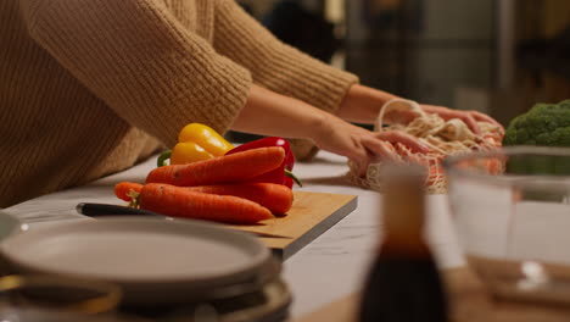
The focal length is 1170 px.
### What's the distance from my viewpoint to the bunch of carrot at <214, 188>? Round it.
145 centimetres

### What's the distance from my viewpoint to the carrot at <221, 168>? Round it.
146 centimetres

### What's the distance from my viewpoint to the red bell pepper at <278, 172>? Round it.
151 centimetres

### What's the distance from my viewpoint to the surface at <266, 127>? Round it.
182 centimetres

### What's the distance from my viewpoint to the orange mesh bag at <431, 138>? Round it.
177 centimetres

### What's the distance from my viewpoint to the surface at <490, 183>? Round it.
101 centimetres

